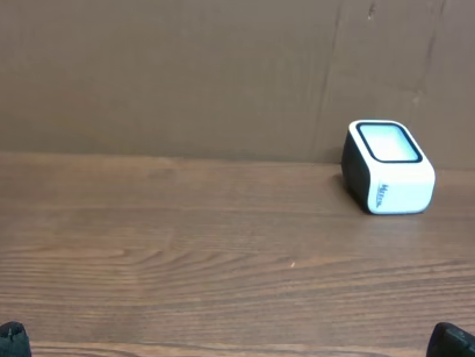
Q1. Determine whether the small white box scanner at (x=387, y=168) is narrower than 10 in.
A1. yep

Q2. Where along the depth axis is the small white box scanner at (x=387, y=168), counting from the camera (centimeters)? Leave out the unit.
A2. 47

